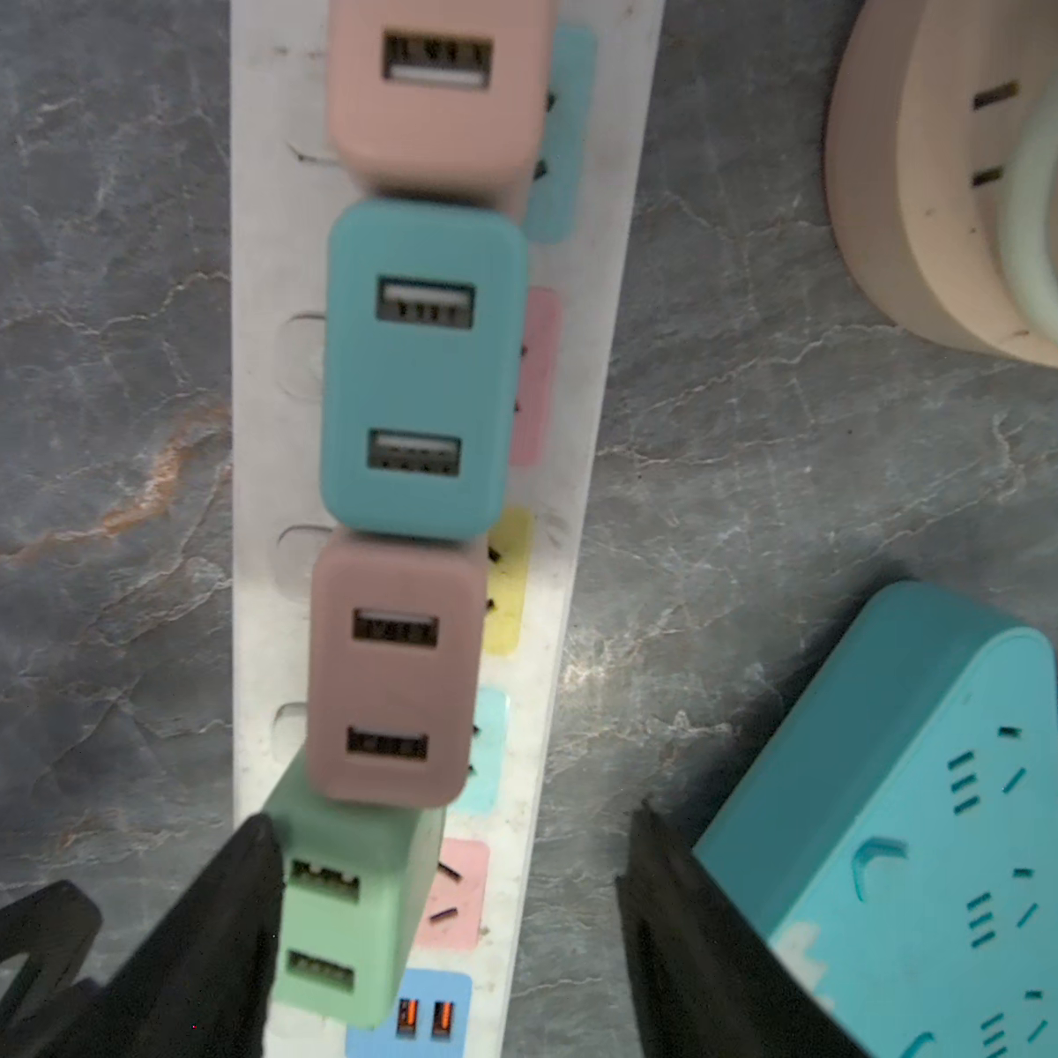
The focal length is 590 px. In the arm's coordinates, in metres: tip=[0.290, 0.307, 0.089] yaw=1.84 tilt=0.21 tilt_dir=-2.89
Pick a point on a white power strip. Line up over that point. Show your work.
White power strip: at (287, 516)
Spot straight below the gripper: (447, 634)
Error right in the image ≈ -0.039 m
Error up in the image ≈ 0.038 m
Image right, in the arm's axes = (cos(yaw), sin(yaw)) = (cos(1.84), sin(1.84)) = (-0.266, 0.964)
Image up, in the arm's axes = (-sin(yaw), cos(yaw)) = (-0.964, -0.266)
Move = error right × image right + error up × image up = -0.039 × (-0.266, 0.964) + 0.038 × (-0.964, -0.266) = (-0.026, -0.048) m
New position = tip + move = (0.290, 0.307) + (-0.026, -0.048) = (0.264, 0.259) m
Length of the move = √((-0.026)² + (-0.048)²) = 0.055 m
Lined up to begin with (within 0.02 m)? 0.055 ≥ 0.02, so no
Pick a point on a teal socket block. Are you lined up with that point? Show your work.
Teal socket block: at (428, 266)
Spot straight below the gripper: (447, 634)
Error right in the image ≈ -0.004 m
Error up in the image ≈ 0.084 m
Image right, in the arm's axes = (cos(yaw), sin(yaw)) = (cos(1.84), sin(1.84)) = (-0.266, 0.964)
Image up, in the arm's axes = (-sin(yaw), cos(yaw)) = (-0.964, -0.266)
Move = error right × image right + error up × image up = -0.004 × (-0.266, 0.964) + 0.084 × (-0.964, -0.266) = (-0.080, -0.026) m
New position = tip + move = (0.290, 0.307) + (-0.080, -0.026) = (0.210, 0.281) m
Length of the move = √((-0.080)² + (-0.026)²) = 0.084 m
Lined up (within 0.02 m)? 0.084 ≥ 0.02, so no
